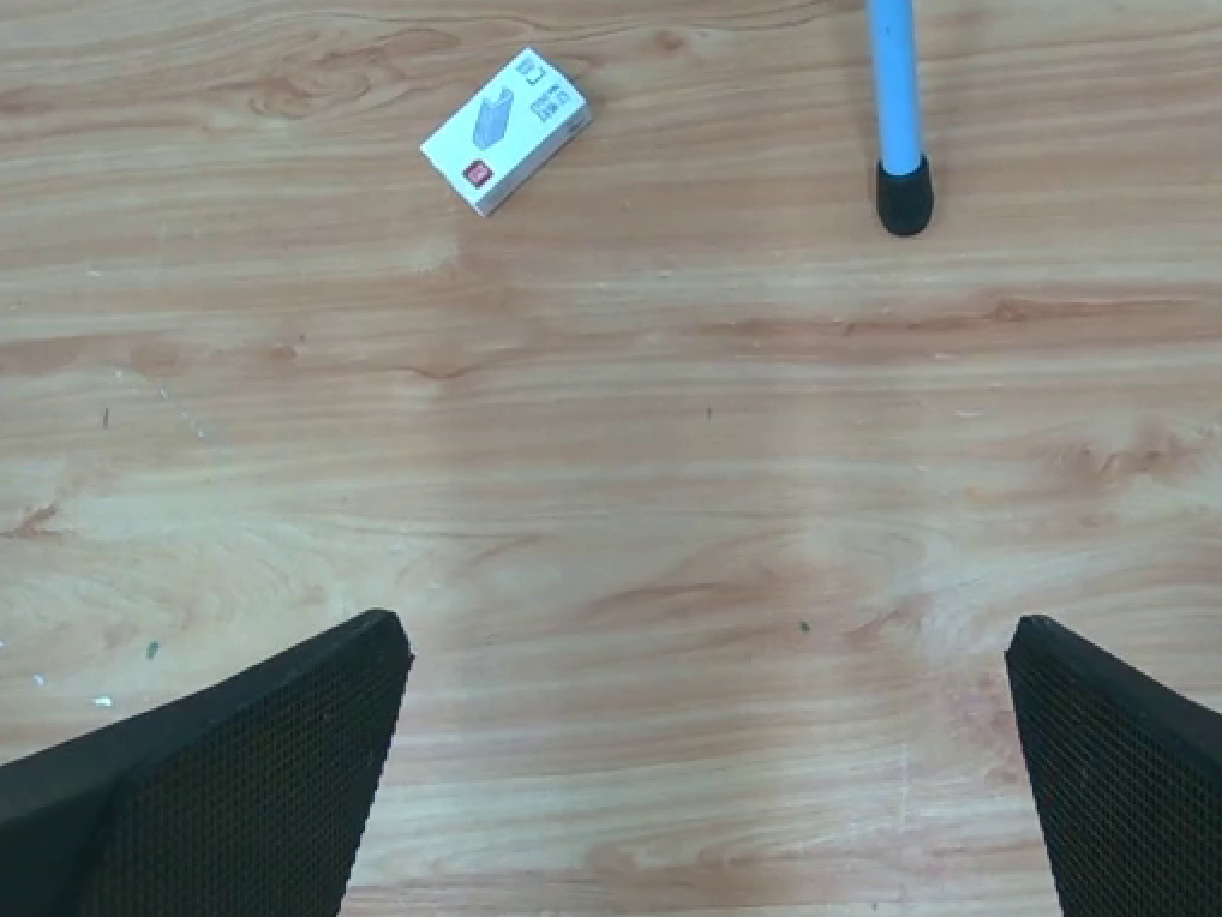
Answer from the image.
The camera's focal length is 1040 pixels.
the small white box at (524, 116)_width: 3.3 centimeters.
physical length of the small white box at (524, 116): 5.5 centimeters.
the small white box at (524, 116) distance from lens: 36.4 centimeters.
